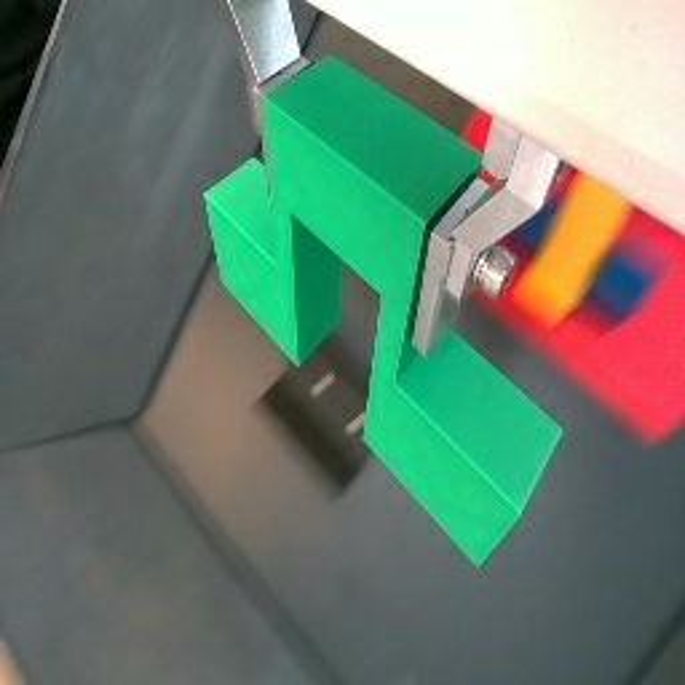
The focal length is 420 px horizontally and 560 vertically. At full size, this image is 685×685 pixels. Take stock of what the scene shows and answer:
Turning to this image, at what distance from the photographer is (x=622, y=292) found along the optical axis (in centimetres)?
28.0

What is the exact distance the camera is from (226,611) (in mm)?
473

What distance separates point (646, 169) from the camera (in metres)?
0.061

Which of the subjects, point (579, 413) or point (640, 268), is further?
point (579, 413)

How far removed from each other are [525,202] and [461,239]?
16 millimetres

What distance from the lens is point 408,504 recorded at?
1.427ft

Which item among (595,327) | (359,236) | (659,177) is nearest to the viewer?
(659,177)

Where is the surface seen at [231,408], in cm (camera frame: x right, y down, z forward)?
(-12.6, 6.1, 51.0)

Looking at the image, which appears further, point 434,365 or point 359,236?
point 434,365

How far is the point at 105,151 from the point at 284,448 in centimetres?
31.7

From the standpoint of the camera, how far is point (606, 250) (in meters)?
0.310

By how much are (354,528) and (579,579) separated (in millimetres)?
217

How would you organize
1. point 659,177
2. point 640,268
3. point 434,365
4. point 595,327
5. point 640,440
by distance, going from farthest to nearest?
point 640,440 → point 595,327 → point 640,268 → point 434,365 → point 659,177

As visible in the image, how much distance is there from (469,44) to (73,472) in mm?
588

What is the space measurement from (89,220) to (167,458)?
0.776ft

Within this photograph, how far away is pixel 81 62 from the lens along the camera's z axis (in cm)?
42.5

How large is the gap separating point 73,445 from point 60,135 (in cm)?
28.4

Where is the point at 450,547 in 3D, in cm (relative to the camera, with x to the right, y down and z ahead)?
(11.7, 15.6, 42.0)

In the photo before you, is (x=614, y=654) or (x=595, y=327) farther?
(x=614, y=654)

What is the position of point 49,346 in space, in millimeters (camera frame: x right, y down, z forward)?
(-340, 4, 493)

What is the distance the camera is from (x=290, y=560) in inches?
18.89

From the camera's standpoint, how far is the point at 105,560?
476mm

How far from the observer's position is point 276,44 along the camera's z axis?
5.35 inches
